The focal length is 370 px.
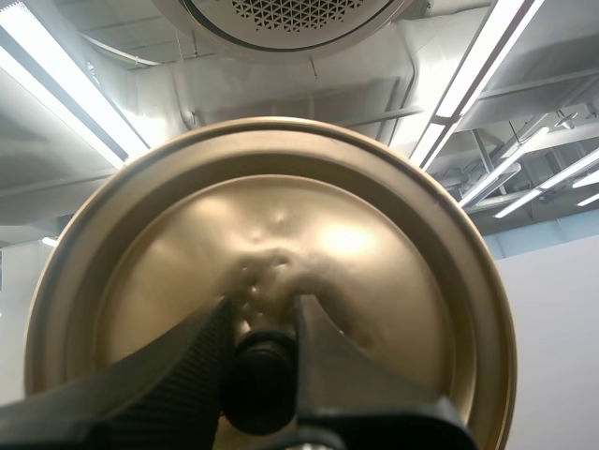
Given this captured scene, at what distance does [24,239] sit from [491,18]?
16.885 ft

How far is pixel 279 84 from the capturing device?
2.086m

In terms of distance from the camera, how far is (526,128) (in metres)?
3.835

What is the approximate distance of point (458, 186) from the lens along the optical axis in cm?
511.9

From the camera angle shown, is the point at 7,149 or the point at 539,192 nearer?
the point at 7,149

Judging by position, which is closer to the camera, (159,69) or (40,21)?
(40,21)

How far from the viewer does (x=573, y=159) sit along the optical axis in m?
4.824

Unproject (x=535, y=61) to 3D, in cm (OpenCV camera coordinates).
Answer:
(146.1, -103.3, 229.2)

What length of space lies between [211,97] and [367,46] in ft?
3.177

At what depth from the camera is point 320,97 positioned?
2.173m

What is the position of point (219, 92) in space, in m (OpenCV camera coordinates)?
(-0.500, -0.758, 2.094)

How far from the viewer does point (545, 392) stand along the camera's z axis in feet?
1.915

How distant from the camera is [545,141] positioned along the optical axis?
376.6 centimetres

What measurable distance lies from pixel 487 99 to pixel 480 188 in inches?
96.37

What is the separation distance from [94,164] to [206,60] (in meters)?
0.966

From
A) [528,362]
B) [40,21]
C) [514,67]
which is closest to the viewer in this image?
[528,362]

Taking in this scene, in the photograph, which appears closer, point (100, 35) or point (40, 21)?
point (40, 21)

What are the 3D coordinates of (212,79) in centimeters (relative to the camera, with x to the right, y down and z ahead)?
(-54.6, -84.6, 212.4)

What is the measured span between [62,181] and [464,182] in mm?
4729

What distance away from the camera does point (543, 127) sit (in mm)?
3417

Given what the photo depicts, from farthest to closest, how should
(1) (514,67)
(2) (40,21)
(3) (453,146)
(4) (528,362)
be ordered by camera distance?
(3) (453,146), (1) (514,67), (2) (40,21), (4) (528,362)

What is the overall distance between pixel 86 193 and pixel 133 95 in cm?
89.1

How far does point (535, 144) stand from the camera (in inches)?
148.34
